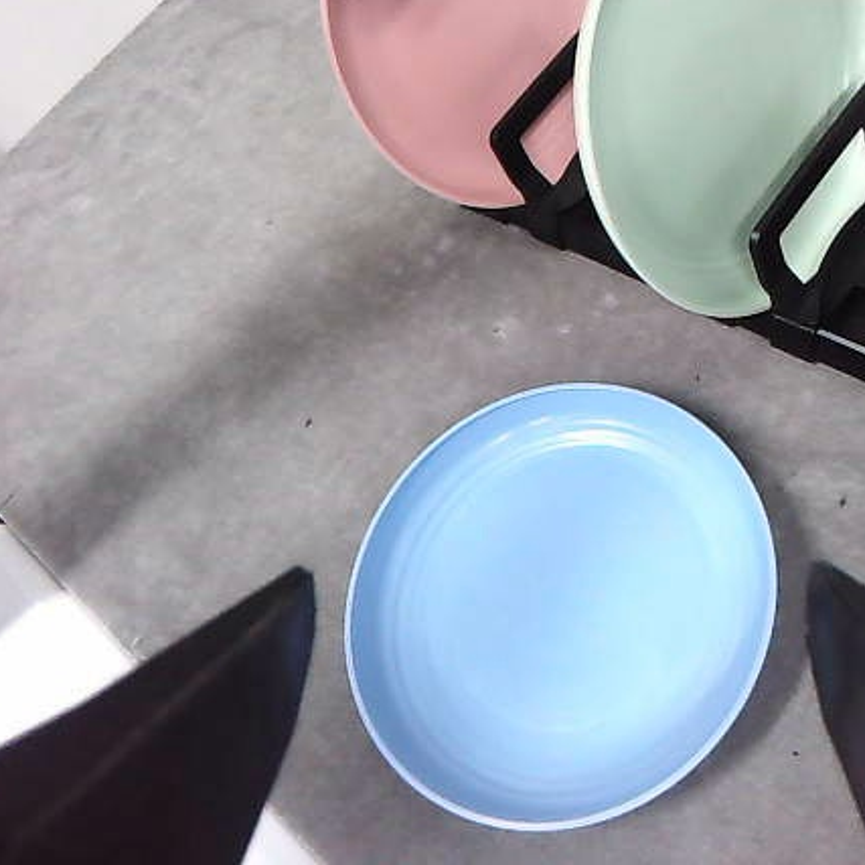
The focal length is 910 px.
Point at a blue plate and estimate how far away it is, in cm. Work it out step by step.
Pixel: (562, 596)
Edges: (398, 770), (724, 444)
Span in pixels = sqrt((724 - 398)^2 + (770 - 444)^2) = 461 px
True span ≈ 19.5 cm
Depth = focal length * true span / span in pixels = 910 * 19.5 / 461 = 38.5 cm
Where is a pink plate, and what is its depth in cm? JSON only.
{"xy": [440, 35], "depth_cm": 51.1}
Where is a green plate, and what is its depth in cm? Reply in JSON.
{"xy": [740, 15], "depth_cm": 41.4}
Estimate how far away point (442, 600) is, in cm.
43.3
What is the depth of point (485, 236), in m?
0.564
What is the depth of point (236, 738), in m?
0.098
